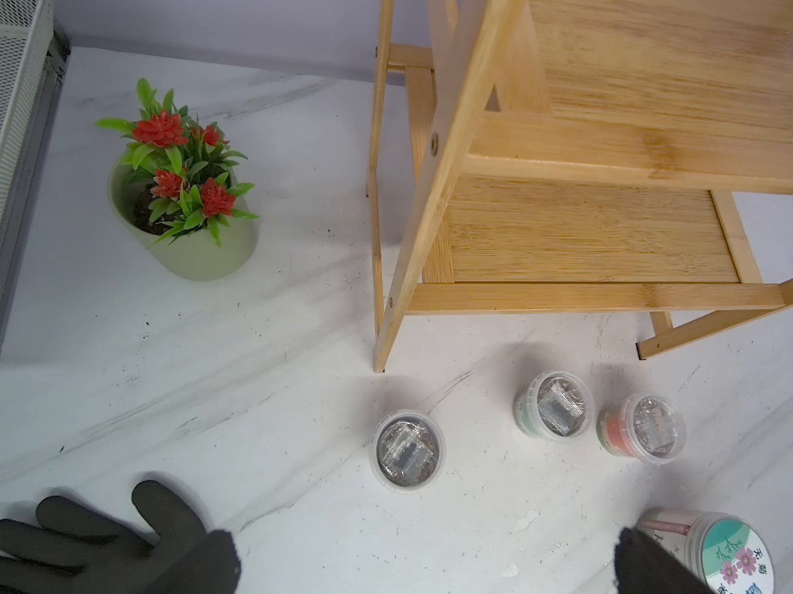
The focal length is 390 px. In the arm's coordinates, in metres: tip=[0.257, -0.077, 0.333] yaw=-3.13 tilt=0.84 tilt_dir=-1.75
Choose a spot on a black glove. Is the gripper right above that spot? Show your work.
Black glove: pixel (81, 564)
Where the gripper would land: (366, 503)
Offset right in the picture ≈ -0.226 m
Offset up in the picture ≈ -0.040 m
Picture right, in the arm's axes = (cos(yaw), sin(yaw)) = (cos(-3.13), sin(-3.13)) = (-1.000, -0.012)
Picture up, in the arm's axes = (-sin(yaw), cos(yaw)) = (0.012, -1.000)
Move = offset right × picture right + offset up × picture up = -0.226 × (-1.000, -0.012) + (-0.040) × (0.012, -1.000) = (0.226, 0.043) m
New position = tip + move = (0.257, -0.077) + (0.226, 0.043) = (0.483, -0.034) m
Length of the move = √(0.226² + 0.043²) = 0.230 m
Lined up (within 0.02 m)? 0.230 ≥ 0.02, so no
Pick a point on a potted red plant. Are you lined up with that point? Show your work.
Potted red plant: pixel (177, 192)
Where the gripper would land: (366, 503)
Offset right in the picture ≈ -0.169 m
Offset up in the picture ≈ 0.223 m
Picture right, in the arm's axes = (cos(yaw), sin(yaw)) = (cos(-3.13), sin(-3.13)) = (-1.000, -0.012)
Picture up, in the arm's axes = (-sin(yaw), cos(yaw)) = (0.012, -1.000)
Move = offset right × picture right + offset up × picture up = -0.169 × (-1.000, -0.012) + 0.223 × (0.012, -1.000) = (0.172, -0.221) m
New position = tip + move = (0.257, -0.077) + (0.172, -0.221) = (0.429, -0.298) m
Length of the move = √(0.172² + (-0.221)²) = 0.280 m
Lined up (within 0.02 m)? 0.280 ≥ 0.02, so no
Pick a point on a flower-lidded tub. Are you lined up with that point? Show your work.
Flower-lidded tub: pixel (714, 543)
Where the gripper would land: (366, 503)
Offset right in the picture ≈ 0.315 m
Offset up in the picture ≈ -0.033 m
Picture right, in the arm's axes = (cos(yaw), sin(yaw)) = (cos(-3.13), sin(-3.13)) = (-1.000, -0.012)
Picture up, in the arm's axes = (-sin(yaw), cos(yaw)) = (0.012, -1.000)
Move = offset right × picture right + offset up × picture up = 0.315 × (-1.000, -0.012) + (-0.033) × (0.012, -1.000) = (-0.315, 0.029) m
New position = tip + move = (0.257, -0.077) + (-0.315, 0.029) = (-0.058, -0.048) m
Length of the move = √((-0.315)² + 0.029²) = 0.316 m
Lined up (within 0.02 m)? 0.316 ≥ 0.02, so no
